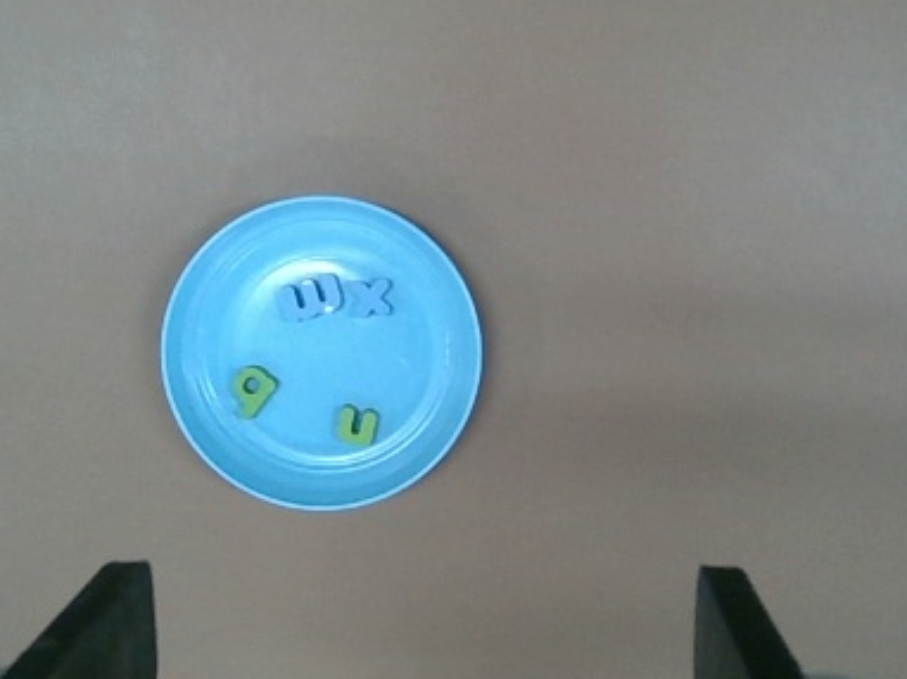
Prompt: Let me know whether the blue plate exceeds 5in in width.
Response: Yes.

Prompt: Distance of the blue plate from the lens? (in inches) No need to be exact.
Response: It's 23in away.

